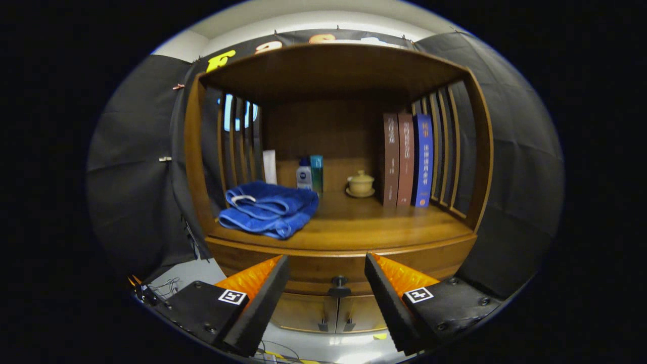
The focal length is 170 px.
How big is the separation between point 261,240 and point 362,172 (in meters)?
0.362

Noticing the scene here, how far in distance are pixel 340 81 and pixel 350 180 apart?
1.071 feet

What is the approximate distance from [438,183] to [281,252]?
42.2 cm

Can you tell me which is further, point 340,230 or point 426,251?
point 340,230

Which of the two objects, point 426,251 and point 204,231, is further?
point 204,231

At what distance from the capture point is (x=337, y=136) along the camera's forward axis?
1.743 feet

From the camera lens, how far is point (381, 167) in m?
0.438

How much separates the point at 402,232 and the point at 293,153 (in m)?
0.448

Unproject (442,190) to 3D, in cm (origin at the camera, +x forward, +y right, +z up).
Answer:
(34.8, 29.3, -0.6)

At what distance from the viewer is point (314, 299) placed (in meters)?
0.242

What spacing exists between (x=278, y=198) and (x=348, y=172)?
0.310 metres

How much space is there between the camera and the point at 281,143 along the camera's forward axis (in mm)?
552

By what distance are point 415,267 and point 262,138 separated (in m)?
0.594

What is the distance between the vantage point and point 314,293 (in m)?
0.250

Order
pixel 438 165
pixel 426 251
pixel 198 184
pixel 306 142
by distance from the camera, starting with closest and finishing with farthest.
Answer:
pixel 426 251 < pixel 198 184 < pixel 438 165 < pixel 306 142

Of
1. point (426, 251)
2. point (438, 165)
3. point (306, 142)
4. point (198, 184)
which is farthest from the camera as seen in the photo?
point (306, 142)

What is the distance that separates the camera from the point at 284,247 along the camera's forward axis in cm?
24.5

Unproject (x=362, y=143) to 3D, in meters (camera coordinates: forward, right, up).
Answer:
(0.530, 0.117, 0.176)

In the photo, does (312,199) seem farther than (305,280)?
Yes

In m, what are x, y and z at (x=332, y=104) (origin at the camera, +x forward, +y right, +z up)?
(0.501, 0.017, 0.334)

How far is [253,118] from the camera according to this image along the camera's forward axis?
43.8 centimetres

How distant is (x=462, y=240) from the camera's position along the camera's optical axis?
0.209 meters

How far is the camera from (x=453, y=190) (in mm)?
298
